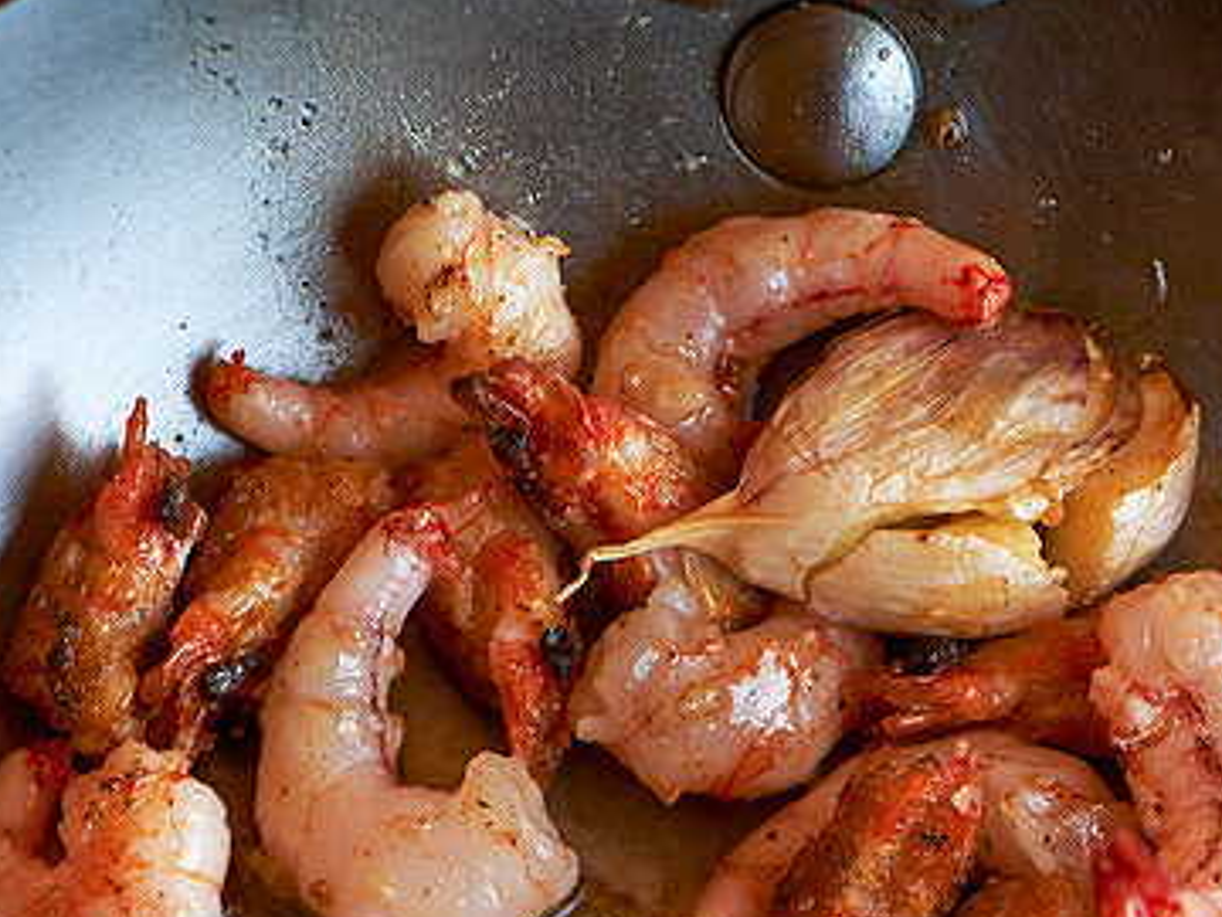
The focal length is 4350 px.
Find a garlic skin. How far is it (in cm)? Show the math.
Location: (955, 477)
Opposite edges: (653, 534), (1199, 436)
Size in the image = sqrt((1199 - 653)^2 + (534 - 436)^2) = 555 px
Actual size: about 6.5 cm
Distance from the camera = focal length * actual size / size in the image = 4350 * 6.5 / 555 = 50.9 cm
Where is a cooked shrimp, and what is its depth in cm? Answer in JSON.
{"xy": [364, 793], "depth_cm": 50.0}
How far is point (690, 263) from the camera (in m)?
0.521
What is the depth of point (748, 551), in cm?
50.8
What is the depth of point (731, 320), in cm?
52.1
